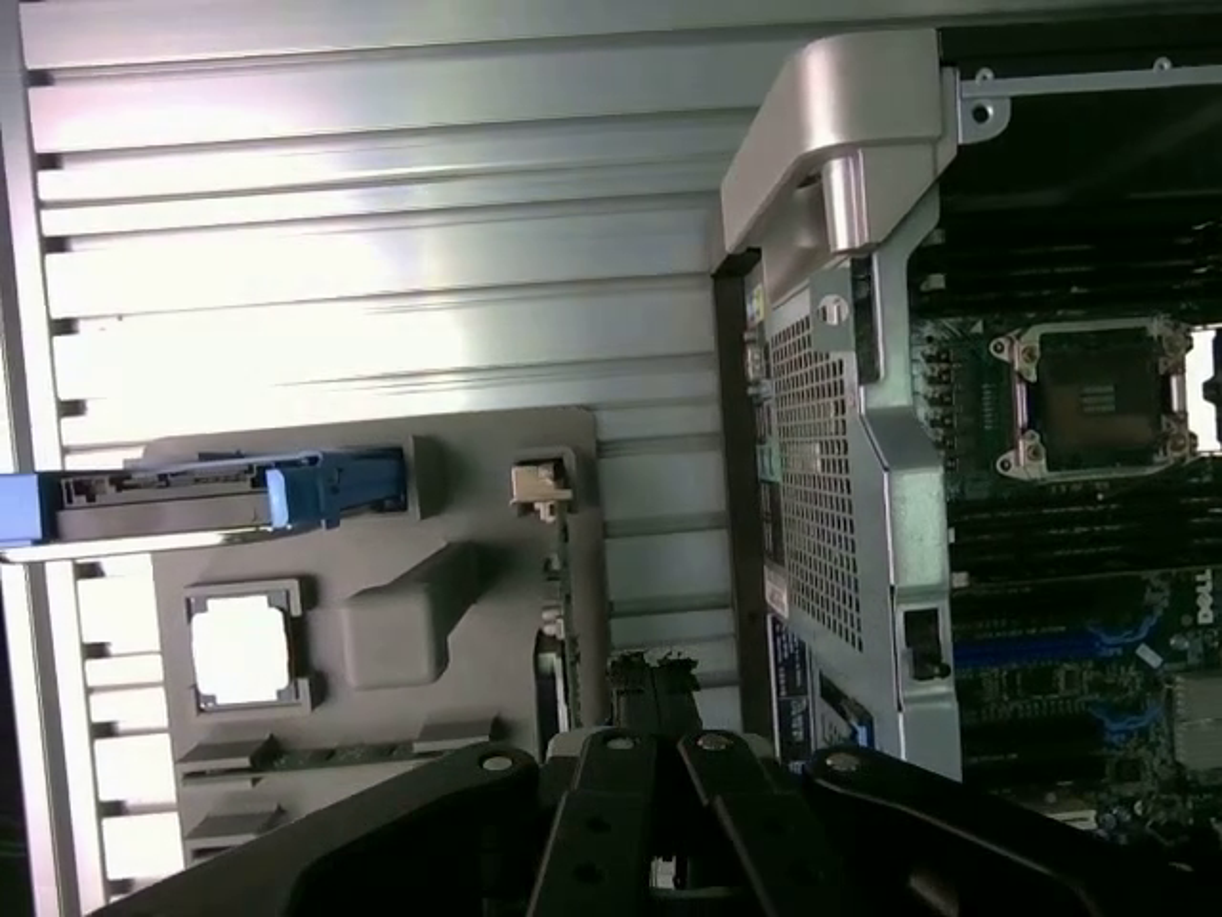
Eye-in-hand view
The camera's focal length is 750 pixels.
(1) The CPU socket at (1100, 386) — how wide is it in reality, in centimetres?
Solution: About 8.1cm
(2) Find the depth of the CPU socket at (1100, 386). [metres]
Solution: About 0.355m
